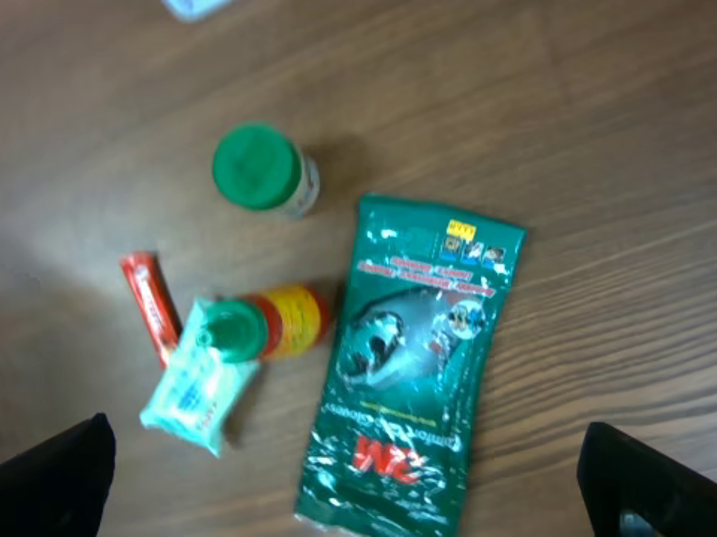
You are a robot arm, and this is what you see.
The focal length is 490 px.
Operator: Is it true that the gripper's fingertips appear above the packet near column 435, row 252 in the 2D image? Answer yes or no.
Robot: No.
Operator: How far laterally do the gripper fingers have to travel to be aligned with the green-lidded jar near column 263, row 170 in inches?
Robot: left 2.5
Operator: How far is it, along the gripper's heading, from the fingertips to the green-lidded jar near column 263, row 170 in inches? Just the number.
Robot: 11.5
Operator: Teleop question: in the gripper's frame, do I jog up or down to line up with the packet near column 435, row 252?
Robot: down
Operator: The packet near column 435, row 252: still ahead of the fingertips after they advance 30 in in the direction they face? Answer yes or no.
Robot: No.
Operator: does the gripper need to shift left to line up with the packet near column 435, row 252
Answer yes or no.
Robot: No.
